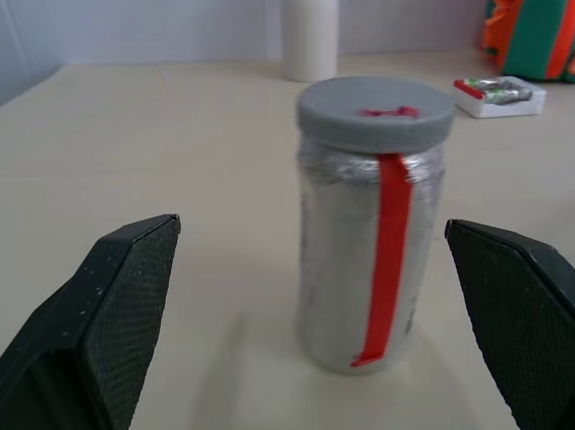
Can you tell how far the spot at (303, 242) is from the camera?

~15 centimeters

Which has the lower depth value, the spot at (213, 358) or the spot at (398, 247)?

The spot at (398, 247)

How far back from the lens is the spot at (516, 404)?

~7 centimeters

How far off is the spot at (320, 270) from whoever took this picture?

~15 centimeters

Please tell me the depth of the spot at (541, 410) as seen from the camera.

~7 centimeters

the depth at the spot at (483, 305)?

~9 centimeters

Distance from the spot at (213, 358) to the spot at (541, 410)?

~13 centimeters

